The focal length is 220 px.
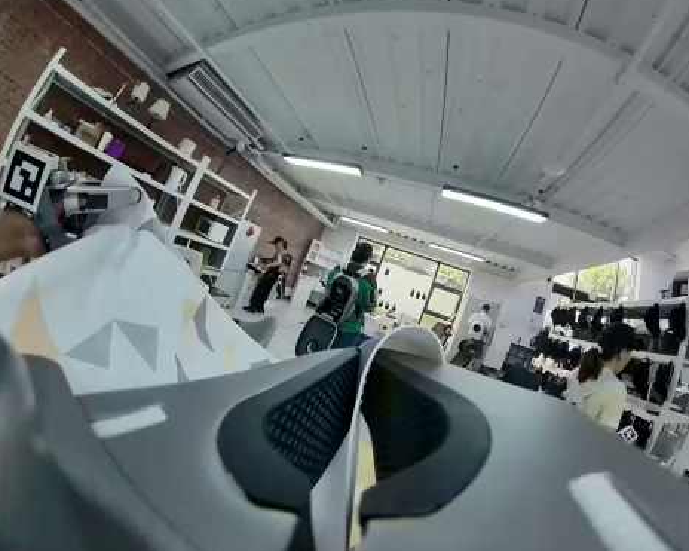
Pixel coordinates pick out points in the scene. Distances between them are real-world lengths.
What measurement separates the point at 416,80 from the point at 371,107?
584mm

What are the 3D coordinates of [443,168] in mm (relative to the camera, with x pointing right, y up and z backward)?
(1152, 1235, -2266)

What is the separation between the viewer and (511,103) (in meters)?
1.057

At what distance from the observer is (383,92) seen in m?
1.517

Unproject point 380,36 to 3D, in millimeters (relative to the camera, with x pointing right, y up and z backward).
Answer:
(210, 1591, -983)

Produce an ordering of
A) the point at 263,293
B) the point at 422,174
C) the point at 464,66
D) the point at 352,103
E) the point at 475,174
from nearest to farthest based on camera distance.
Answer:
the point at 464,66 → the point at 352,103 → the point at 475,174 → the point at 422,174 → the point at 263,293

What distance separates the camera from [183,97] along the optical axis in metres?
2.064

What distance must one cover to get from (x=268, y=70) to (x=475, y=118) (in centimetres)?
204.7

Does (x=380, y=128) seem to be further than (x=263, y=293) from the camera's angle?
No

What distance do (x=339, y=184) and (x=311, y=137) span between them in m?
1.392

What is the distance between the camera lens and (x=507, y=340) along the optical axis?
4735 mm

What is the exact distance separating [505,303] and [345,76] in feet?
18.806

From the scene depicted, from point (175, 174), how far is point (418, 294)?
507.0 cm

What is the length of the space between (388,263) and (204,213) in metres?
4.022

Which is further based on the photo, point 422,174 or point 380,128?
point 422,174

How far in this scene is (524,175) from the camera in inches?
67.48

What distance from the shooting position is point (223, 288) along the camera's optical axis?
3.505 meters

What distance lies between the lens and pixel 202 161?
7.462ft

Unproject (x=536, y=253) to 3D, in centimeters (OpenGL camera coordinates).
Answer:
(362.0, 30.4, -336.0)

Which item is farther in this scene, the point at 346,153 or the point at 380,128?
the point at 346,153

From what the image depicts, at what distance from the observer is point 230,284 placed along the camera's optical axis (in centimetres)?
364.6

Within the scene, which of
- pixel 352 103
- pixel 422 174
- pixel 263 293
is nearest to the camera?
pixel 352 103

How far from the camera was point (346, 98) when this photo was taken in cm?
174.6
